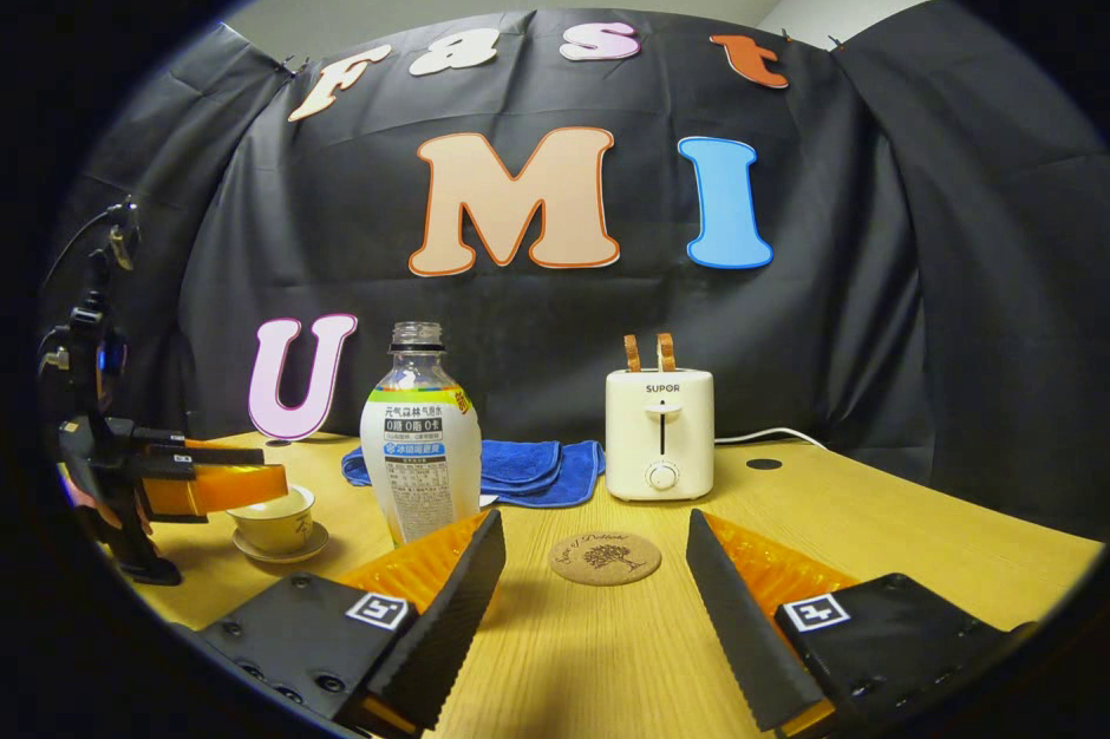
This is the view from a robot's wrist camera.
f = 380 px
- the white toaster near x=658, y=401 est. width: 12.2 cm
